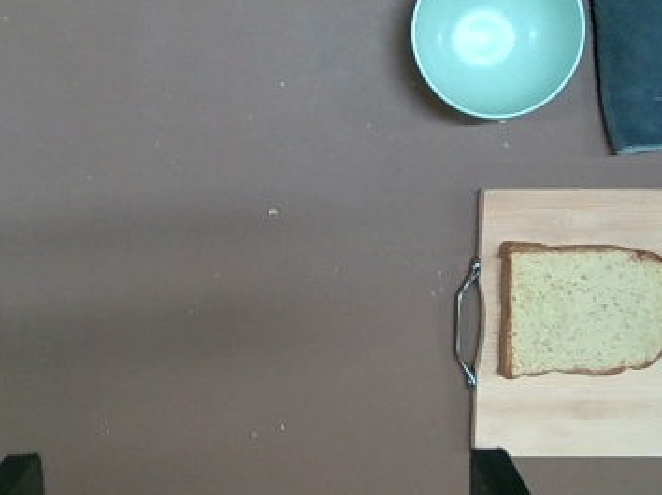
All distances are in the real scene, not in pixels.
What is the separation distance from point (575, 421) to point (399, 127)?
0.986 feet

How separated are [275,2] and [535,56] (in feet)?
0.713

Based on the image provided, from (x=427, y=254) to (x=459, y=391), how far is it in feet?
0.415

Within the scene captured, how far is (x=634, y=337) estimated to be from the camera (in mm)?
638

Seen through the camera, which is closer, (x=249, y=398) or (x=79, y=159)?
(x=79, y=159)

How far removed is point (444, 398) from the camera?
0.654 meters

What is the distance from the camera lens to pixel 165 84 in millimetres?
598

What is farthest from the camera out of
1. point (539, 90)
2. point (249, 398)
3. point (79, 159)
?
point (249, 398)

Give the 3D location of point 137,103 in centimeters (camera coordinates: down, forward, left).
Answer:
(-12.2, 60.0, 16.4)

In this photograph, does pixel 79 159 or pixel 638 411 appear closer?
pixel 79 159

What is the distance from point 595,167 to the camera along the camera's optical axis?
24.51 inches

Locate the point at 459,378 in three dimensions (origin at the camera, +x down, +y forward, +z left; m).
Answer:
(0.115, 0.651, -0.112)

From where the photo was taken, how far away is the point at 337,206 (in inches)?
24.46

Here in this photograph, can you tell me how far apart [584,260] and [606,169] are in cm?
8.1

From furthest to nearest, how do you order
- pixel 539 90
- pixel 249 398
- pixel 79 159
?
pixel 249 398 > pixel 79 159 > pixel 539 90

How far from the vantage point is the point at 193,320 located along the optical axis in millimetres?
635

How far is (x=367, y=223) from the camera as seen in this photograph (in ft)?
2.050

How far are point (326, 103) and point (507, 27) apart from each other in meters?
0.161

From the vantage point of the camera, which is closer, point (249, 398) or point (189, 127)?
point (189, 127)

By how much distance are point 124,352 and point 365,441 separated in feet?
0.749

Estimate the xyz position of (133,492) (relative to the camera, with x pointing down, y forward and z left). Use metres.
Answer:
(0.221, 0.662, 0.179)

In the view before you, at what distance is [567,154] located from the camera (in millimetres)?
620

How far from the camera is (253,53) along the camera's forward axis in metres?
0.596
